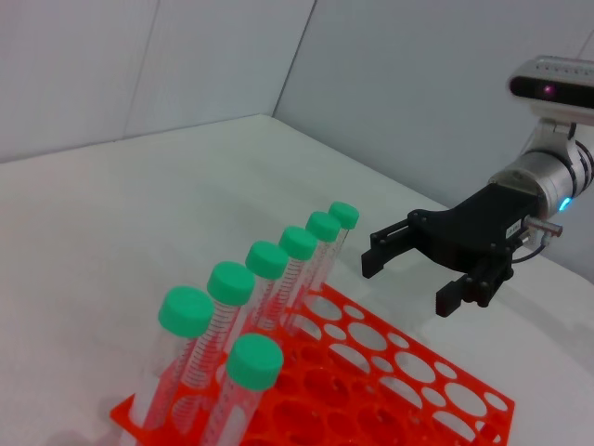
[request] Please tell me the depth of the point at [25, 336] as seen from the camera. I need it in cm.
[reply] 33.4 cm
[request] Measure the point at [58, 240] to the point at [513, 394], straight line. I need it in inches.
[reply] 15.5 in
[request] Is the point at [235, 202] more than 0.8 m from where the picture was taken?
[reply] nope
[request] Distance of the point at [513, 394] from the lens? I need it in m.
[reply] 0.489 m
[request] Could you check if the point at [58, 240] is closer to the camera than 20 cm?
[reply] nope
